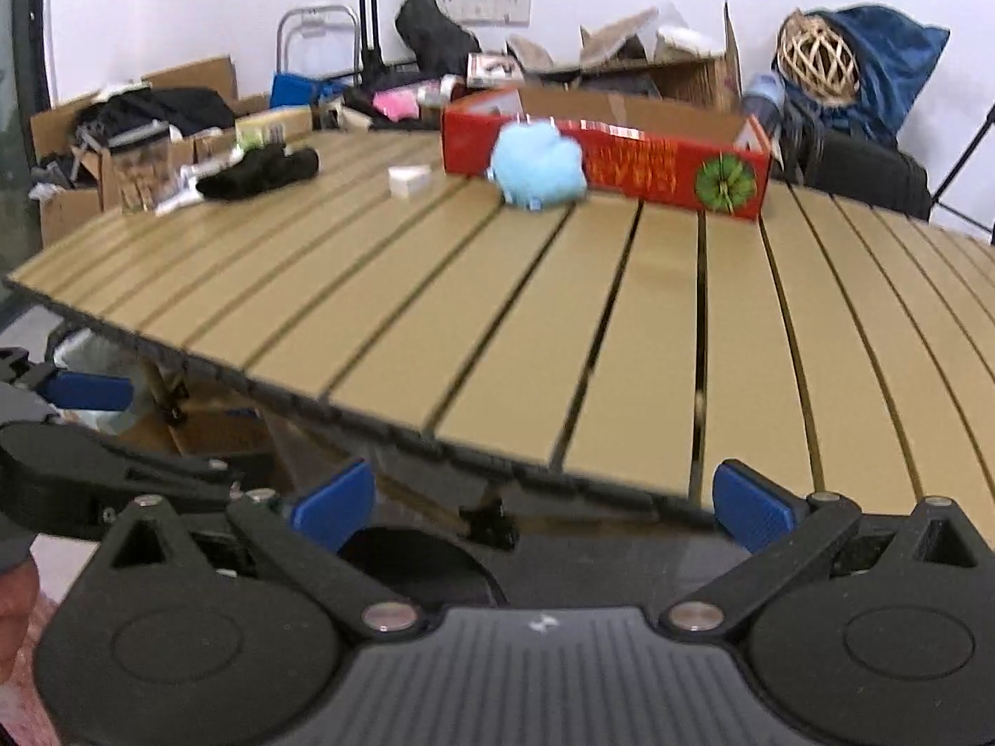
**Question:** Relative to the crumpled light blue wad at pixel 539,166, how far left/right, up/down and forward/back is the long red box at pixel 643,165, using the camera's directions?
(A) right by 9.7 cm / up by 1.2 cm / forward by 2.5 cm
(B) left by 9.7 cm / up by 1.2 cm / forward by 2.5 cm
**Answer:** (A) right by 9.7 cm / up by 1.2 cm / forward by 2.5 cm

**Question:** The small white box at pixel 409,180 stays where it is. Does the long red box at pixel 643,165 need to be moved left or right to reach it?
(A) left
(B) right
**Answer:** (A) left

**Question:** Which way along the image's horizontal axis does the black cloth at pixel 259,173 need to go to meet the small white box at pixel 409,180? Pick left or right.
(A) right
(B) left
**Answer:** (A) right

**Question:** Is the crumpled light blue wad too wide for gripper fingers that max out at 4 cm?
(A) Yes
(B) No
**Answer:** (A) Yes

